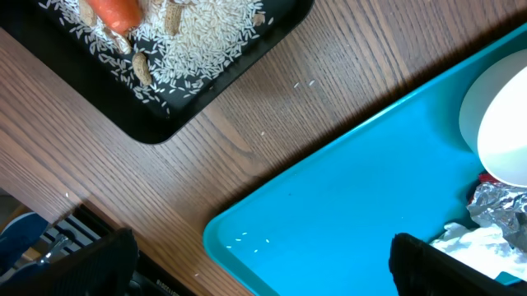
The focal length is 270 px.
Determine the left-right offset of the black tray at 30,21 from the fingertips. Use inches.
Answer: 7.6 inches to the left
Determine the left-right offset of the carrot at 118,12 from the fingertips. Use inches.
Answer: 4.0 inches to the left
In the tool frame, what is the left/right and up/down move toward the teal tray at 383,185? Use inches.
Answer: 5.0 inches to the right, then 3.5 inches down
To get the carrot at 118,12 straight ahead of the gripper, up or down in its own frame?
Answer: up
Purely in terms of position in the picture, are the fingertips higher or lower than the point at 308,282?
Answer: higher
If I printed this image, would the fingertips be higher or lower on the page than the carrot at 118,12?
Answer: lower
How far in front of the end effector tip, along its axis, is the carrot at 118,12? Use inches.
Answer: 5.4 inches
